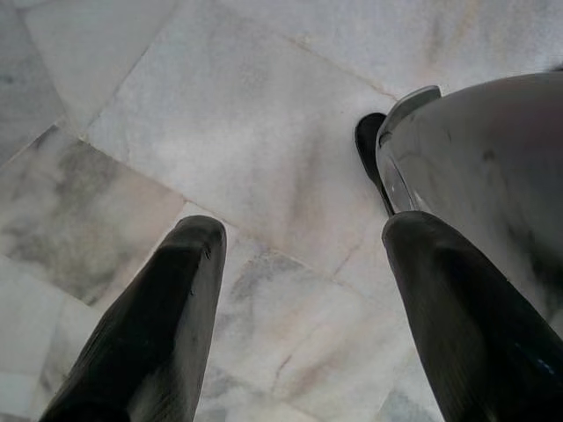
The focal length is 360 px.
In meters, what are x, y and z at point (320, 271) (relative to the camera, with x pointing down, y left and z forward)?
(0.100, -0.060, 0.621)

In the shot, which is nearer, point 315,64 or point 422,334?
point 422,334

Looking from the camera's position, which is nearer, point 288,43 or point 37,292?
point 288,43

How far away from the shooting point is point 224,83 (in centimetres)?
58.5

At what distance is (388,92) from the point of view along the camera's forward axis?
1.814 feet

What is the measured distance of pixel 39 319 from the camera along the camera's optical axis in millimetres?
744

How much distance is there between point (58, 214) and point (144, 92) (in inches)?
11.51

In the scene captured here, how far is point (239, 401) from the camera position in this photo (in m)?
0.71

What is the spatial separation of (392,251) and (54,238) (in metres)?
0.76

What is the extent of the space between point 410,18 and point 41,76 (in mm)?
623

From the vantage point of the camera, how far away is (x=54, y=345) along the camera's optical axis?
2.470 feet

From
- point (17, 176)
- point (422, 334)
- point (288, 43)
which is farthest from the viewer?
point (17, 176)

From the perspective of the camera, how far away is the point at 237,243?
2.082 ft

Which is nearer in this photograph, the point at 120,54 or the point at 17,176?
the point at 120,54

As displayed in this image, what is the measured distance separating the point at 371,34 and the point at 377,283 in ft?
1.30

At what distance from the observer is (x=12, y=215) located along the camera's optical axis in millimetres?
696

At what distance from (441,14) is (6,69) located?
734 mm

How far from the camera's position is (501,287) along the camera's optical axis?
0.216ft

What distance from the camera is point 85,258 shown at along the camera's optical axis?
687mm

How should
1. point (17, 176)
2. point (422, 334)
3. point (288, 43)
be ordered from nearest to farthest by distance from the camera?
point (422, 334)
point (288, 43)
point (17, 176)

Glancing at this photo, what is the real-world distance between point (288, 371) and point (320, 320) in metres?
0.12

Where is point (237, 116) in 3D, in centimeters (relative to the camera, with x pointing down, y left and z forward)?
(-16.0, 7.9, 59.2)

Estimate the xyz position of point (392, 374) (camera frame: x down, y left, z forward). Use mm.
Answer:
(287, -190, 641)
